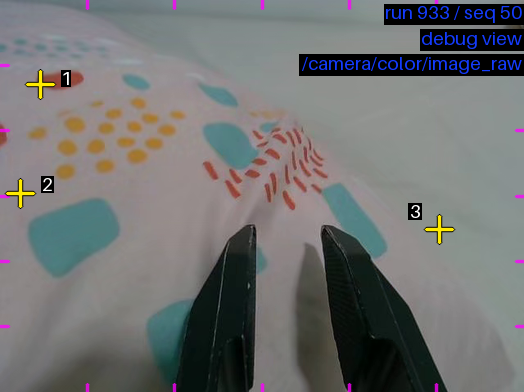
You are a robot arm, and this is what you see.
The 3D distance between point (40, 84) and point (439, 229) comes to 30.3 centimetres.
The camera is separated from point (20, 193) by 10.3 centimetres.
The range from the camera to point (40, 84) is 14.1 centimetres.
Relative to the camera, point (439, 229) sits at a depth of 29.1 centimetres.
